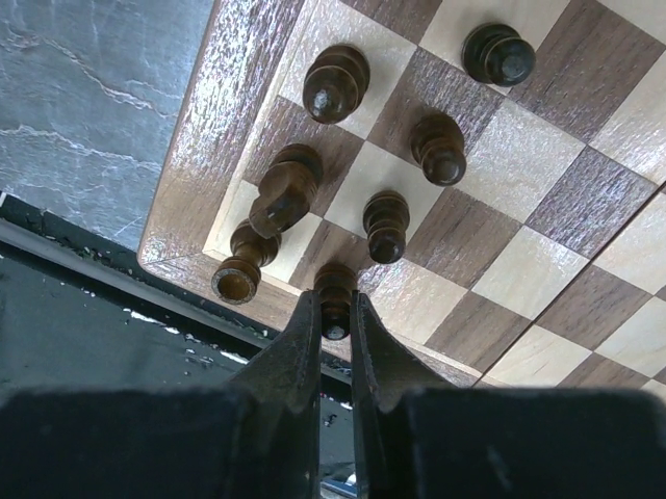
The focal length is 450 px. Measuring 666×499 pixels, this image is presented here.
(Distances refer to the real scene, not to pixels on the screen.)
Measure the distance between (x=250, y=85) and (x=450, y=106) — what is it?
2.35 inches

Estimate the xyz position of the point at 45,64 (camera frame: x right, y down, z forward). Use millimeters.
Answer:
(-102, -66, 161)

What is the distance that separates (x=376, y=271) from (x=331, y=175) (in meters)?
0.040

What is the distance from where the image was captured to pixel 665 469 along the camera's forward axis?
30mm

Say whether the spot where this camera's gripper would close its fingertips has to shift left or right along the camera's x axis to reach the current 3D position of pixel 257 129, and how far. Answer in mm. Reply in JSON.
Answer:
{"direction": "left", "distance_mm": 25}

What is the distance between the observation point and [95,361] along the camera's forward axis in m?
0.230

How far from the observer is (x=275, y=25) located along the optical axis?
125 millimetres

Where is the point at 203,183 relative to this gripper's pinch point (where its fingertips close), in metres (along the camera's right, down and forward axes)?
(-0.045, -0.040, 0.002)

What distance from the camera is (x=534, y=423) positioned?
32 millimetres

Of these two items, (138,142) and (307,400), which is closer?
(307,400)

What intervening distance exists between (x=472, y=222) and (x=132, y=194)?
0.438 ft

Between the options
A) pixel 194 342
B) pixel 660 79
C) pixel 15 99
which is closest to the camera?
pixel 660 79

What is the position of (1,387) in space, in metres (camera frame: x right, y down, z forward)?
(-0.178, 0.074, 0.243)

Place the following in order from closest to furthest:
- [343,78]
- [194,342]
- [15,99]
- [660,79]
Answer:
[343,78]
[660,79]
[15,99]
[194,342]

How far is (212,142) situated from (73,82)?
0.210 ft

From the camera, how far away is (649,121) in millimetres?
128

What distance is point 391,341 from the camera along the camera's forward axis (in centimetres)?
10.0

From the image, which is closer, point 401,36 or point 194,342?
point 401,36

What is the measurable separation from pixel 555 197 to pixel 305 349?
0.321 feet

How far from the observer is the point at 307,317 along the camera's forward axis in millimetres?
117

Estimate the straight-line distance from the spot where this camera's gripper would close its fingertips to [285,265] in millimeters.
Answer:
27

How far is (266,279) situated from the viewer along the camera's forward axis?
0.168 m

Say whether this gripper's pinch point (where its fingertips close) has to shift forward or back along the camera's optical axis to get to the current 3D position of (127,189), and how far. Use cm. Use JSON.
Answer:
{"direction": "forward", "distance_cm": 3.3}

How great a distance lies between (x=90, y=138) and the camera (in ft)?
0.568

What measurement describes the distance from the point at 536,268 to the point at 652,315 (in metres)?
0.050

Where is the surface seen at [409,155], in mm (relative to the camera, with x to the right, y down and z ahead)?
(24, -29, 140)

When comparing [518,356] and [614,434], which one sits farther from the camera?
[518,356]
